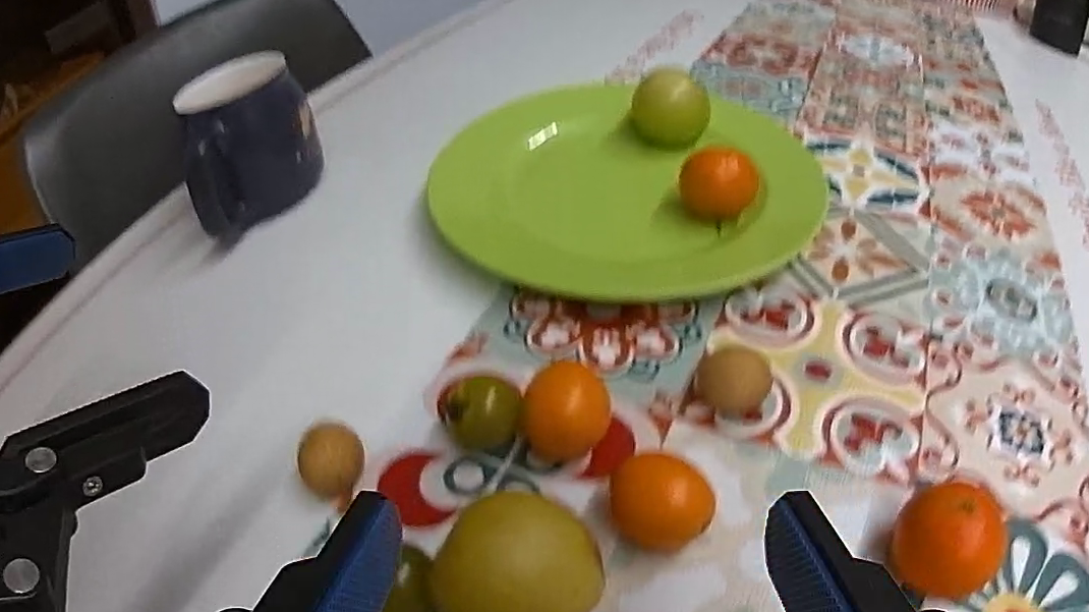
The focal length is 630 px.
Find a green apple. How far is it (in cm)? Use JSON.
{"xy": [667, 103], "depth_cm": 35.4}
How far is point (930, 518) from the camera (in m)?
0.171
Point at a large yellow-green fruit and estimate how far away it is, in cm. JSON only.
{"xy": [514, 580], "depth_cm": 15.5}
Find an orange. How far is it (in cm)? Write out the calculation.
Position in the image: (662, 502)
Opposite edges: (609, 501), (714, 501)
Size in pixels = 714 - 609 = 105 px
Actual size ~ 3.4 cm
Depth = focal length * actual size / size in pixels = 630 * 3.4 / 105 = 20.4 cm
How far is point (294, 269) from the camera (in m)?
0.321
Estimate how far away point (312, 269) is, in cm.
31.9
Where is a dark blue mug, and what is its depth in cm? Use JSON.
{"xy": [254, 158], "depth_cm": 32.6}
